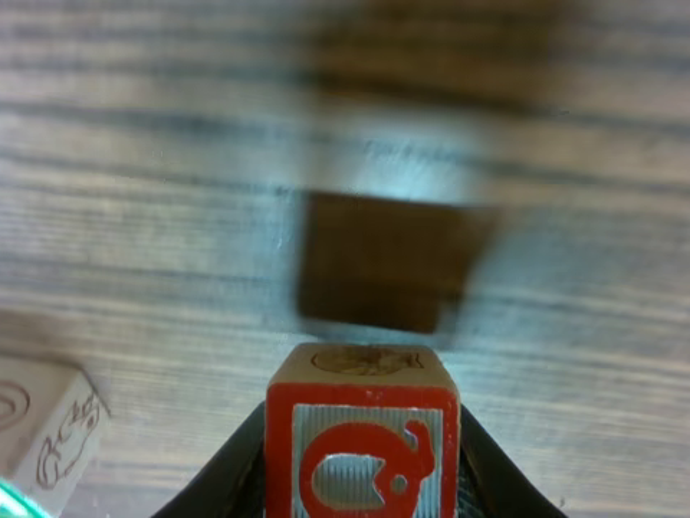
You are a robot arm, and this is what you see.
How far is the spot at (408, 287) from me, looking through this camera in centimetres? 9.0
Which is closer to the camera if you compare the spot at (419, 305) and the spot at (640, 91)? spot at (640, 91)
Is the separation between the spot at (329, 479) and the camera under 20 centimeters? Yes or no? Yes
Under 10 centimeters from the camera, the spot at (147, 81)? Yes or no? Yes
